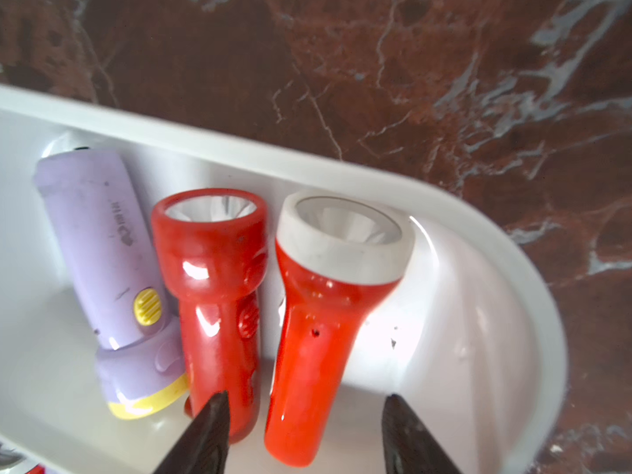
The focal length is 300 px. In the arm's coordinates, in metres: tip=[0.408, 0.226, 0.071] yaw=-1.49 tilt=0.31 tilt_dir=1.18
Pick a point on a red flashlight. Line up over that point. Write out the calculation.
Red flashlight: pixel (208, 225)
Spot straight below the gripper: (319, 361)
Offset right in the image ≈ -0.042 m
Offset up in the image ≈ 0.048 m
Image right, in the arm's axes = (cos(yaw), sin(yaw)) = (cos(-1.49), sin(-1.49)) = (0.081, -0.997)
Image up, in the arm's axes = (-sin(yaw), cos(yaw)) = (0.997, 0.081)
Move = offset right · image right + offset up · image up = -0.042 · (0.081, -0.997) + 0.048 · (0.997, 0.081) = (0.044, 0.046) m
New position = tip + move = (0.408, 0.226) + (0.044, 0.046) = (0.452, 0.272) m
Distance to move = √(0.044² + 0.046²) = 0.064 m
Lined up before the move (within 0.02 m)? 0.064 ≥ 0.02, so no
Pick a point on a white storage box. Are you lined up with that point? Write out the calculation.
White storage box: pixel (32, 392)
Spot straight below the gripper: (319, 361)
Offset right in the image ≈ -0.165 m
Offset up in the image ≈ -0.055 m
Image right, in the arm's axes = (cos(yaw), sin(yaw)) = (cos(-1.49), sin(-1.49)) = (0.081, -0.997)
Image up, in the arm's axes = (-sin(yaw), cos(yaw)) = (0.997, 0.081)
Move = offset right · image right + offset up · image up = -0.165 · (0.081, -0.997) + (-0.055) · (0.997, 0.081) = (-0.068, 0.160) m
New position = tip + move = (0.408, 0.226) + (-0.068, 0.160) = (0.340, 0.386) m
Distance to move = √((-0.068)² + 0.160²) = 0.174 m
Lined up (within 0.02 m)? 0.174 ≥ 0.02, so no
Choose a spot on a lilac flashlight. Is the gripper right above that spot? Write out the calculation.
Lilac flashlight: pixel (82, 181)
Spot straight below the gripper: (319, 361)
Offset right in the image ≈ -0.112 m
Offset up in the image ≈ 0.058 m
Image right, in the arm's axes = (cos(yaw), sin(yaw)) = (cos(-1.49), sin(-1.49)) = (0.081, -0.997)
Image up, in the arm's axes = (-sin(yaw), cos(yaw)) = (0.997, 0.081)
Move = offset right · image right + offset up · image up = -0.112 · (0.081, -0.997) + 0.058 · (0.997, 0.081) = (0.049, 0.116) m
New position = tip + move = (0.408, 0.226) + (0.049, 0.116) = (0.457, 0.342) m
Distance to move = √(0.049² + 0.116²) = 0.126 m
Lined up (within 0.02 m)? 0.126 ≥ 0.02, so no
